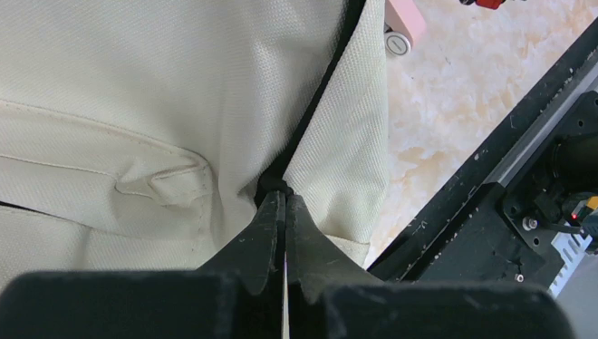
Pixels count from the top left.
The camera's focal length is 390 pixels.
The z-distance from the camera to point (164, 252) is 0.227 metres.
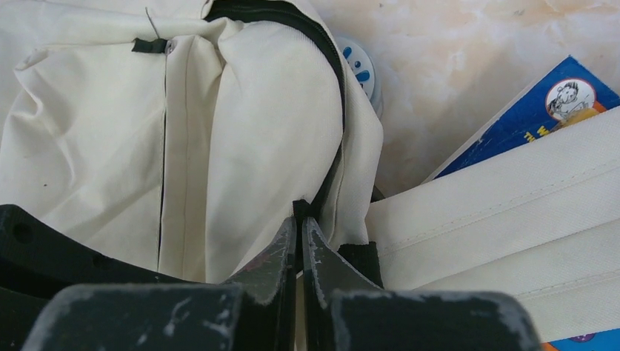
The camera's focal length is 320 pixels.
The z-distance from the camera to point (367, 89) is 0.198 metres.
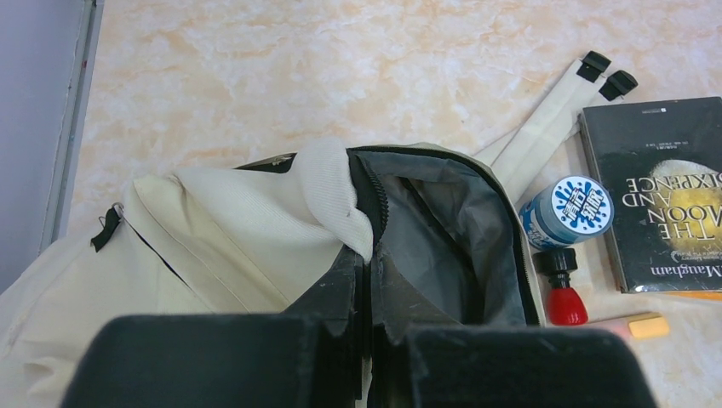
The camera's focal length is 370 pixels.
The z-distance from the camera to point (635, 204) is 0.386 metres.
